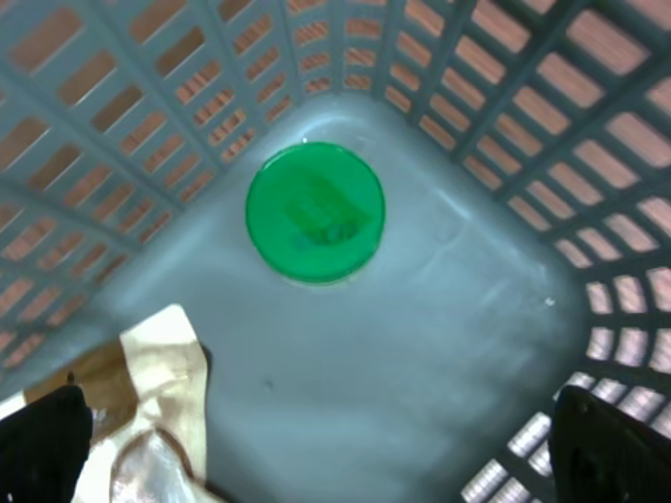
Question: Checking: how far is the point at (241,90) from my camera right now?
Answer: By my estimate, the point at (241,90) is 24.0 cm from the camera.

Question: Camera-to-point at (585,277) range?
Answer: The depth of the point at (585,277) is 26.5 cm.

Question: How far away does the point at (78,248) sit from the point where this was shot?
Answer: Along the camera's viewing axis, the point at (78,248) is 23.1 cm out.

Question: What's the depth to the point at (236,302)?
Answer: The depth at the point at (236,302) is 29.1 cm.

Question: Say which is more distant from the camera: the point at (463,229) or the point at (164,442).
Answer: Depth comparison of the point at (463,229) and the point at (164,442): the farther is the point at (463,229).

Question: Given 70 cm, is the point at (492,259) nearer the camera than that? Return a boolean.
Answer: True

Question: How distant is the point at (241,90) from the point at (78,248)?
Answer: The point at (241,90) lies at a distance from the point at (78,248) of about 12.1 cm.

